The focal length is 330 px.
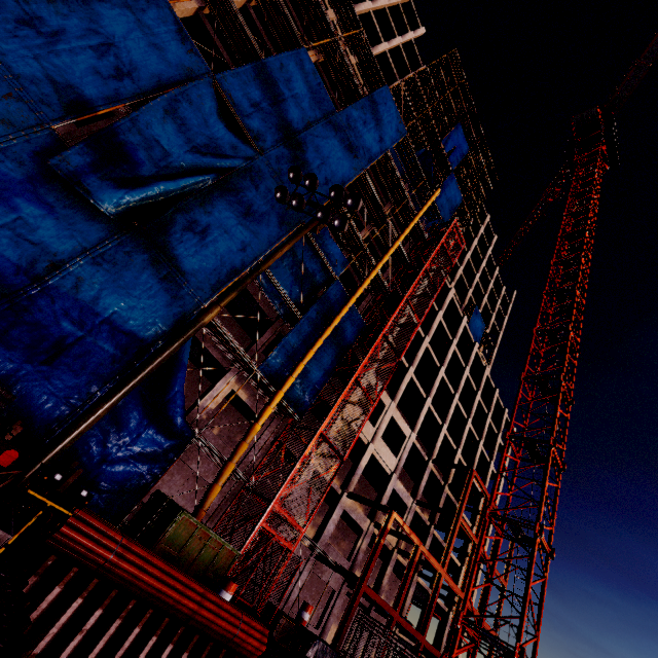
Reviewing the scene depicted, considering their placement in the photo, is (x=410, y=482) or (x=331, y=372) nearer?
(x=331, y=372)

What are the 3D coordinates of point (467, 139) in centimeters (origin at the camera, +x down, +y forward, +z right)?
(-2901, 5031, 2115)

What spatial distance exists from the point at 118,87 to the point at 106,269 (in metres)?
7.39

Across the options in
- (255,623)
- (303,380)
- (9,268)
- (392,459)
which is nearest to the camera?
(255,623)

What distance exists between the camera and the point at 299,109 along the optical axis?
19.7 meters

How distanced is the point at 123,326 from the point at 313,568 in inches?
709

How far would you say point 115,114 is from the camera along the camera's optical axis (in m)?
14.8

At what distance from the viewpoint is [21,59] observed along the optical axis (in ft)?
36.3

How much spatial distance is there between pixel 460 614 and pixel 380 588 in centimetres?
1122

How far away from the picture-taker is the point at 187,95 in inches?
580

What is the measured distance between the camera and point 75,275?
11.7m

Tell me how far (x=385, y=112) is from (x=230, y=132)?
15.4 m

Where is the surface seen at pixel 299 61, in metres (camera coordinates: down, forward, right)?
(-16.27, 19.98, -1.78)

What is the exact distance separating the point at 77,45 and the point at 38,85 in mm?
2405

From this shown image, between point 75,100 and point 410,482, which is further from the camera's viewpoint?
point 410,482

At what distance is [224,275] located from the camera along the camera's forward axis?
1556 cm

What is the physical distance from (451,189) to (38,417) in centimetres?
4567

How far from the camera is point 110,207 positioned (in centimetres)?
1226

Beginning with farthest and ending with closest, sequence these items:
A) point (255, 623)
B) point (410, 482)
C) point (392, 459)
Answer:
point (410, 482)
point (392, 459)
point (255, 623)

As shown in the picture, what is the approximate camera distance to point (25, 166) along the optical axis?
10.9m

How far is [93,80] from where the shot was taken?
12.5 meters

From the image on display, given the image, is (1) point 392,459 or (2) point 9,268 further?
(1) point 392,459

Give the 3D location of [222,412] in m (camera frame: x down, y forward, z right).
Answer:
(5.38, 21.14, -6.84)
